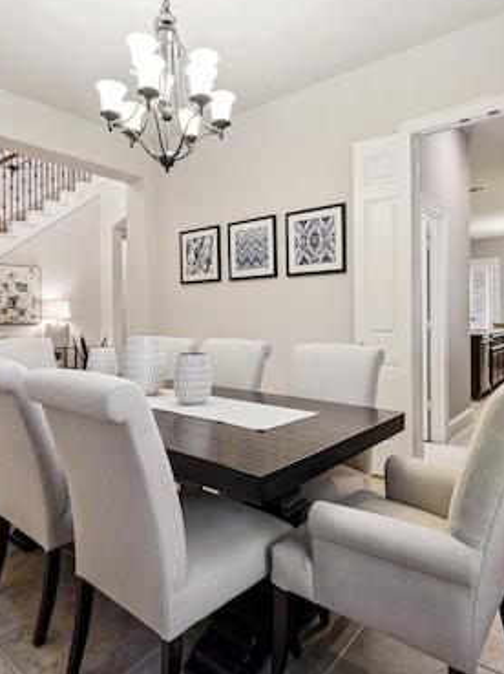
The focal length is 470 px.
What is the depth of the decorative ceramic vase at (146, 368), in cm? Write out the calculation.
Edges: (146, 334), (146, 394)
True size ≈ 28.6 cm
Apparent size = 394 - 334 = 60 px
Distance from the camera = focal length * true size / apparent size = 470 * 28.6 / 60 = 224.0 cm
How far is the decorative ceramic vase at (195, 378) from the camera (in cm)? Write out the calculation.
Edges: (193, 351), (193, 405)
True size ≈ 23.4 cm
Apparent size = 405 - 351 = 54 px
Distance from the camera = focal length * true size / apparent size = 470 * 23.4 / 54 = 203.7 cm
